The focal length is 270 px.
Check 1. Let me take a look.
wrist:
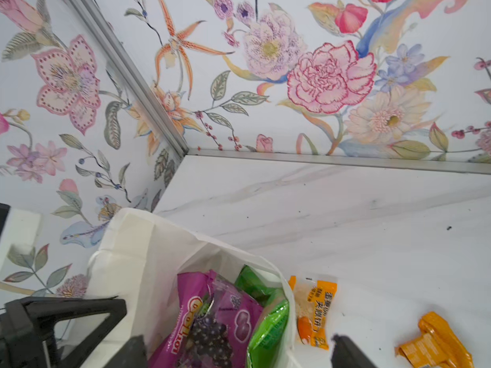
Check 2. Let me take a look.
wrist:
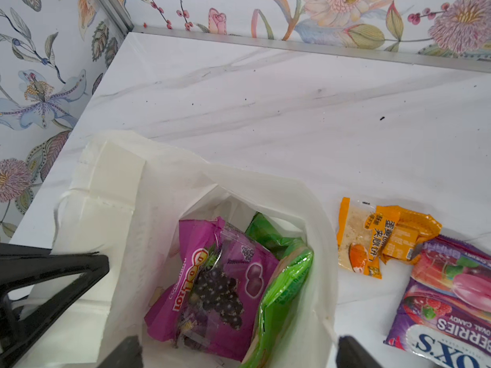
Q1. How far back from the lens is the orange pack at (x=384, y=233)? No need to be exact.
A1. Roughly 14 in.

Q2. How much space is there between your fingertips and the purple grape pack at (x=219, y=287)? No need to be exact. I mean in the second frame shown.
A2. Roughly 6 in.

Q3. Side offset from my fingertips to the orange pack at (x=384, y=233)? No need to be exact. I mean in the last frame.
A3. Right by 8 in.

